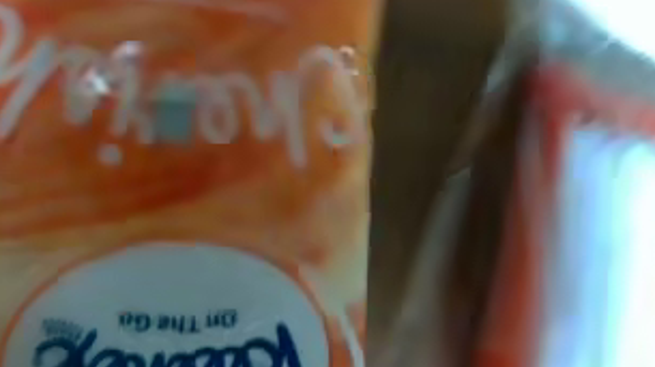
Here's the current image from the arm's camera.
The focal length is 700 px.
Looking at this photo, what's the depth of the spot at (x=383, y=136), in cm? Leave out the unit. 11.9
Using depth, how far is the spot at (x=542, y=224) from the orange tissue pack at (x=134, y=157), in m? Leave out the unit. 0.068
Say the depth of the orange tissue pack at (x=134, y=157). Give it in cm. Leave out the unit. 8.2
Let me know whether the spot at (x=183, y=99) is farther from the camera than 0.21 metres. no
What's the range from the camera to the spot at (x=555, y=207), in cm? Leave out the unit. 11.6
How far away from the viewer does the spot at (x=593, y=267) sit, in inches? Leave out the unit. 4.6
